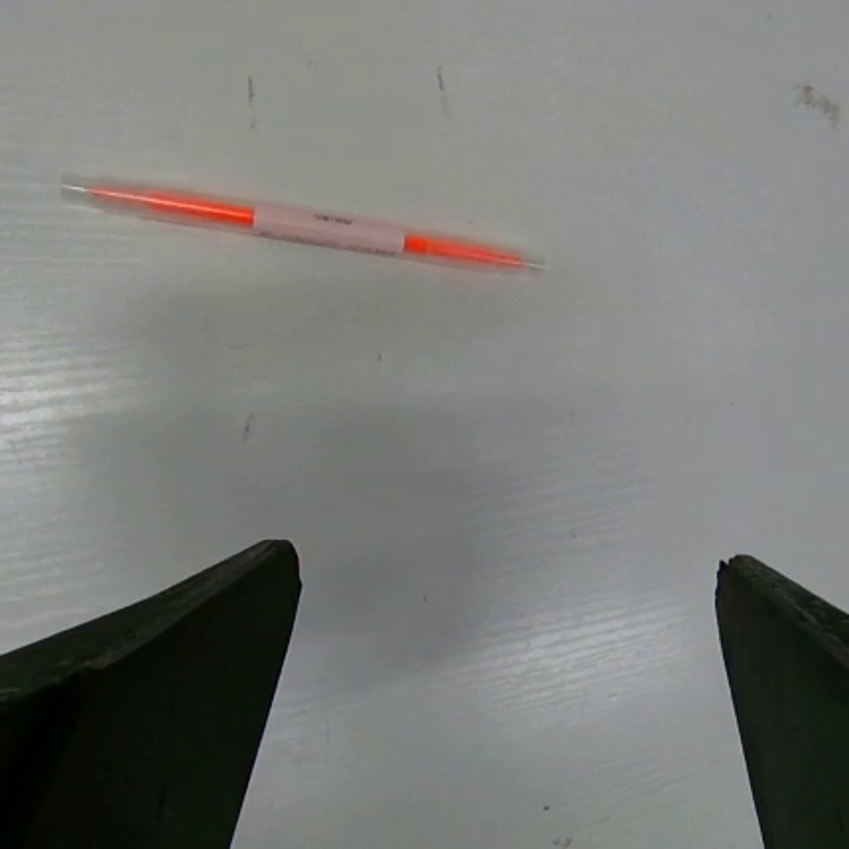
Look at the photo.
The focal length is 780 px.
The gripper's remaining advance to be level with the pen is 13.4 centimetres.
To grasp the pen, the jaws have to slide left.
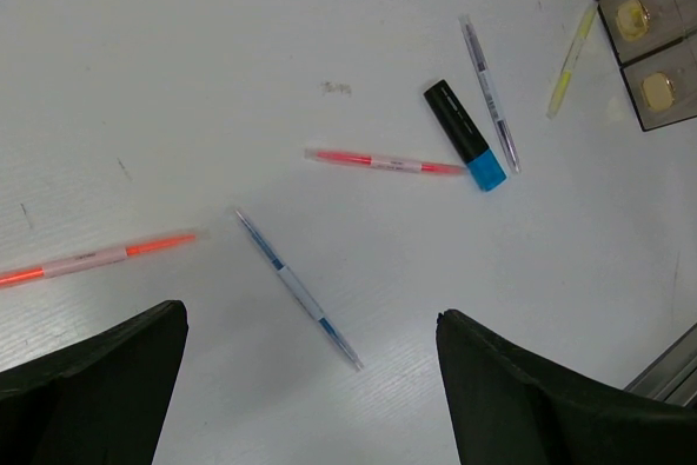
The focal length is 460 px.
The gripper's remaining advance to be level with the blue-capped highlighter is 26.4 centimetres.
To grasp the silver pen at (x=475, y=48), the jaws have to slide right.
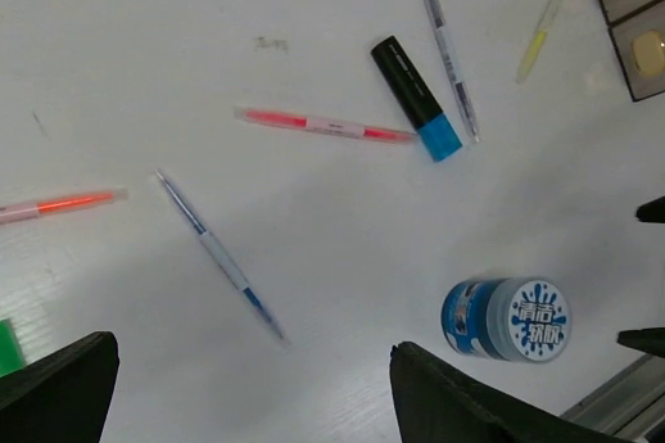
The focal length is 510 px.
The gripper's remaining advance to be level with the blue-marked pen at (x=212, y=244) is 16.4 centimetres.
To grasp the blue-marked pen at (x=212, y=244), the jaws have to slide left.
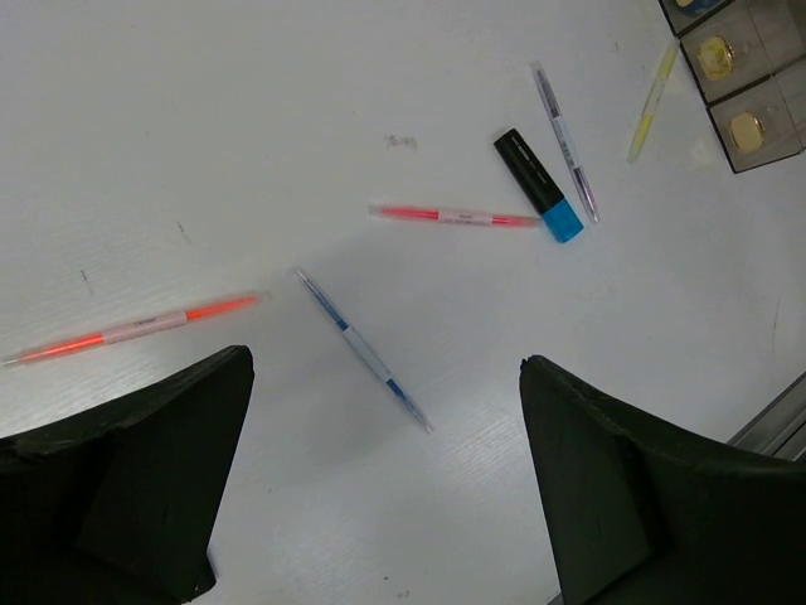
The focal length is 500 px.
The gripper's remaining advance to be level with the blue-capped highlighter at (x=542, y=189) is 25.8 centimetres.
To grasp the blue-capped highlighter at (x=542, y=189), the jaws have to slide right.
